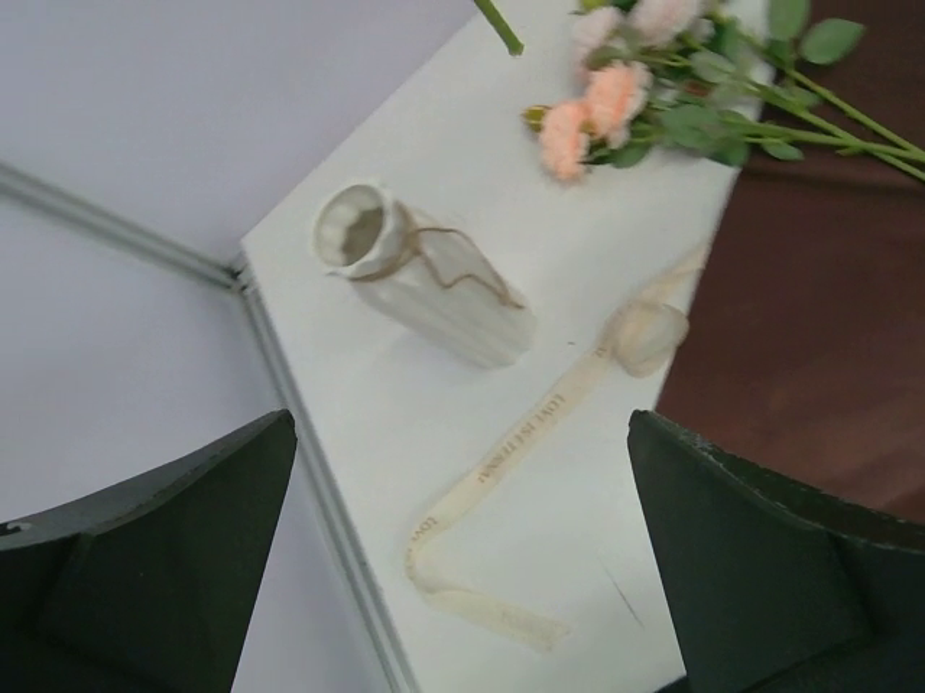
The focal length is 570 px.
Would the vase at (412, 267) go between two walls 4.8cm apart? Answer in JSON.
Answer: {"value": false}
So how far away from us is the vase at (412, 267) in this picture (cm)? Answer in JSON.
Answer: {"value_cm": 37.2}
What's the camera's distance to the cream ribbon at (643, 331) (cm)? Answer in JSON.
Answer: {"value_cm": 49.7}
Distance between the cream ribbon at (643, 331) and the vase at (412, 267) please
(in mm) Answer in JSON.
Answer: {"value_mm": 231}
